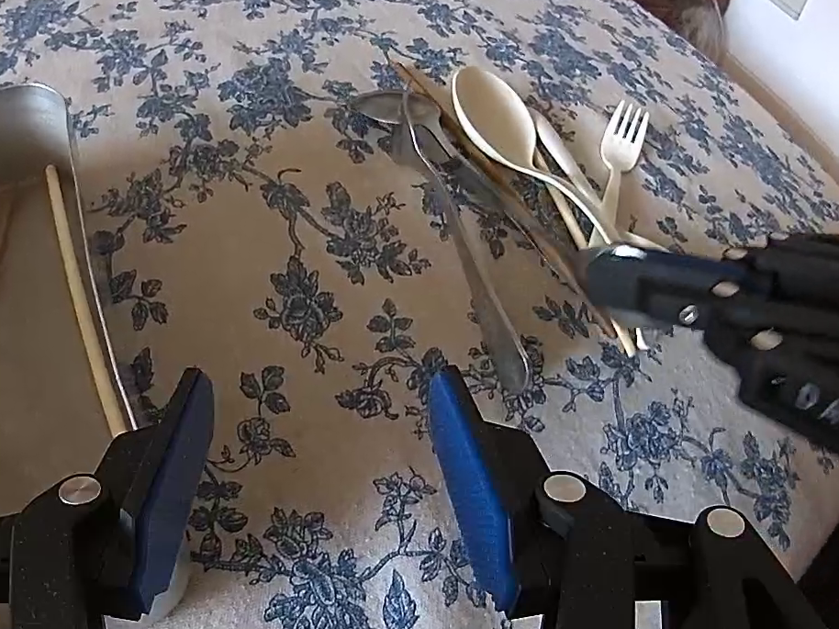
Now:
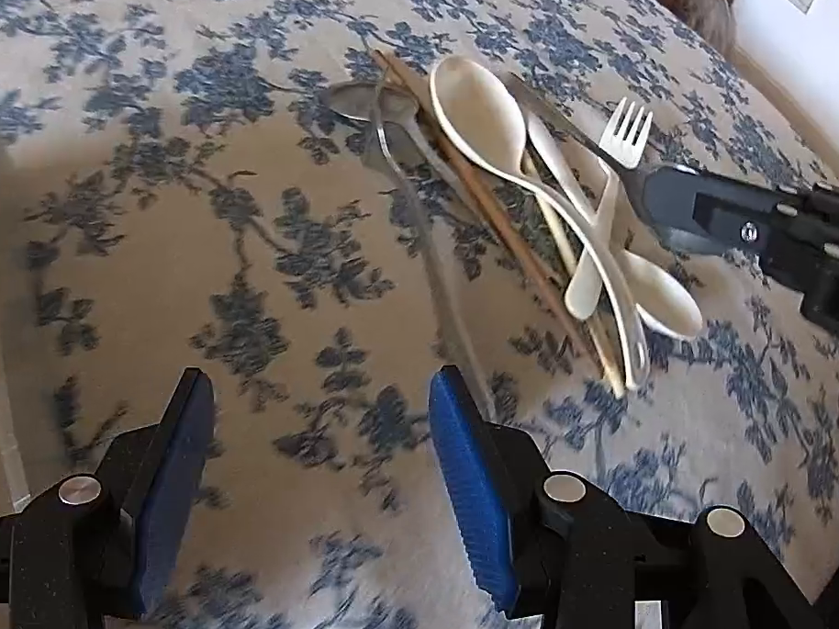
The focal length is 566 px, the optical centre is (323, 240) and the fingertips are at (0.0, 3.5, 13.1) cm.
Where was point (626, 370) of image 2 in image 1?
[636, 333]
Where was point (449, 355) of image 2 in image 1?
[482, 322]
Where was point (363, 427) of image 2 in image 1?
[413, 382]
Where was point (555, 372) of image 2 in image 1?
[574, 335]
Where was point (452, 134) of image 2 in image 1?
[472, 134]
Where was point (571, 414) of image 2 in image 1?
[590, 371]
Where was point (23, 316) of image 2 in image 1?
[100, 295]
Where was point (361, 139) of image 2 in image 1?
[390, 140]
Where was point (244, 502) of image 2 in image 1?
[310, 451]
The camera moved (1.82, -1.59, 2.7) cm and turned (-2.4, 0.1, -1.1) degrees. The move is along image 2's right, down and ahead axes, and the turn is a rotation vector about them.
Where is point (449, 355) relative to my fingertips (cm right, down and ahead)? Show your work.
Same point in image 1: (482, 322)
Lens distortion: small
With the camera's turn undone = (482, 322) rotated by (2.4, -0.1, 1.1) degrees = (479, 301)
Parallax in y = 301 − 355 = -54 px
Pixels from centre = 301 − 240 = 61 px
Depth = (focal length × move down − pixels from centre × move ahead) ÷ parallax = (566 × (-1.59) − 61 × 2.7) ÷ (-54) = (-899.94 − 164.7) ÷ (-54) = -1064.64 ÷ (-54) = 19.7 cm
Right of the camera ≈ 4.5 cm
Down from the camera ≈ 4.1 cm
Offset = (right, down, depth) − fingertips = (4.5, 4.1, 19.7) − (0.0, 3.5, 13.1) = (4.5, 0.6, 6.6) cm
Between the fingers? no
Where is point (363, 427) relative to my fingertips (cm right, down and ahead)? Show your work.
Same point in image 1: (413, 382)
Lens distortion: small
With the camera's turn undone = (413, 382) rotated by (2.4, -0.1, 1.1) degrees = (409, 359)
Parallax in y = 359 − 427 = -68 px
Pixels from centre = 359 − 240 = 119 px
Depth = (focal length × move down − pixels from centre × move ahead) ÷ parallax = (566 × (-1.59) − 119 × 2.7) ÷ (-68) = (-899.94 − 321.3) ÷ (-68) = -1221.24 ÷ (-68) = 18.0 cm
Right of the camera ≈ 1.3 cm
Down from the camera ≈ 6.2 cm
Offset = (right, down, depth) − fingertips = (1.3, 6.2, 18.0) − (0.0, 3.5, 13.1) = (1.3, 2.7, 4.9) cm
Between the fingers? no
